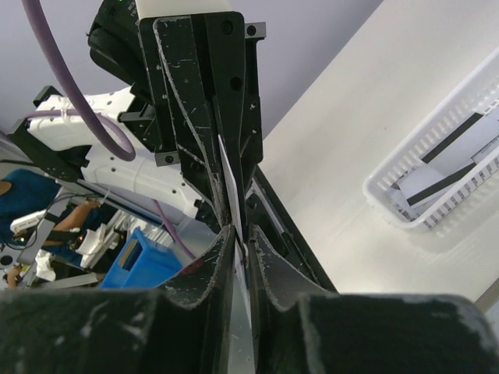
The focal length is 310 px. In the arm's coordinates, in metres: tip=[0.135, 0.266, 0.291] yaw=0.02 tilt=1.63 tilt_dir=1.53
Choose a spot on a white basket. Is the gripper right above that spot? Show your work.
White basket: at (477, 93)
Where the gripper would land: (452, 357)
Gap right in the image: about 0.162 m
Gap up in the image: about 0.269 m
Image right, in the arm's axes = (cos(yaw), sin(yaw)) = (cos(0.02), sin(0.02)) = (1.000, 0.020)
Image up, in the arm's axes = (-sin(yaw), cos(yaw)) = (-0.020, 1.000)
Move = gap right * image right + gap up * image up = 0.162 * (1.000, 0.020) + 0.269 * (-0.020, 1.000) = (0.157, 0.272) m
Target = tip + move = (0.135, 0.266) + (0.157, 0.272) = (0.292, 0.538) m
Distance to move = sqrt(0.157^2 + 0.272^2) = 0.314 m
Lined up (within 0.02 m)? 0.314 >= 0.02, so no
